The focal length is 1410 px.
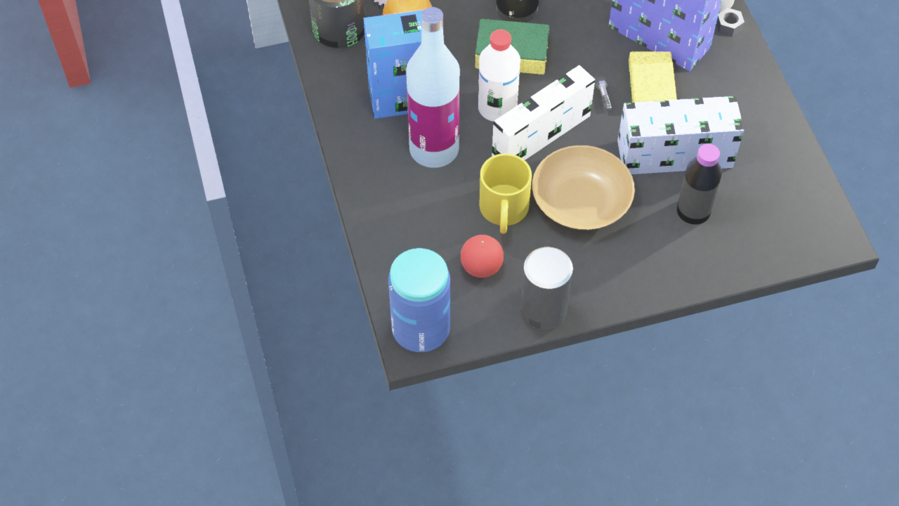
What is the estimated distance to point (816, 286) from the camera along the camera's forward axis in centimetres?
296.9

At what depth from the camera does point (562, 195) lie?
210.8 centimetres

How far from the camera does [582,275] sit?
2.037m

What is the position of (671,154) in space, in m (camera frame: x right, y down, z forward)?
(0.331, -0.147, 2.095)

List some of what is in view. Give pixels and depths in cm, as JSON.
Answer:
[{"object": "box", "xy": [544, 115], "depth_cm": 208.7}, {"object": "bottle", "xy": [432, 96], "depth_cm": 199.3}]

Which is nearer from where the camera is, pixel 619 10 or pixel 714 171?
pixel 714 171

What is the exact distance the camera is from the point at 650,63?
7.261 ft

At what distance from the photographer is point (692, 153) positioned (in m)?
2.098

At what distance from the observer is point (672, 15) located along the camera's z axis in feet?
7.115

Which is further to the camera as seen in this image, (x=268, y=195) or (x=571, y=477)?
(x=268, y=195)

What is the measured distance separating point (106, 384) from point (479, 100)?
1.118 meters

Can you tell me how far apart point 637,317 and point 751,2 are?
5.322ft

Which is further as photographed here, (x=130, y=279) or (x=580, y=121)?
(x=130, y=279)

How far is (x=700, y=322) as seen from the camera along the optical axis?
2.922 metres

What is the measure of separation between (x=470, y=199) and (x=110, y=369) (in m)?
1.092

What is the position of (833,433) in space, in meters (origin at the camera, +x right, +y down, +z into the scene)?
(0.761, 0.359, 2.788)

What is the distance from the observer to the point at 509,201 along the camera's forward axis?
2030 millimetres

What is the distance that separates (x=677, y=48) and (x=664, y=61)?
0.094 feet
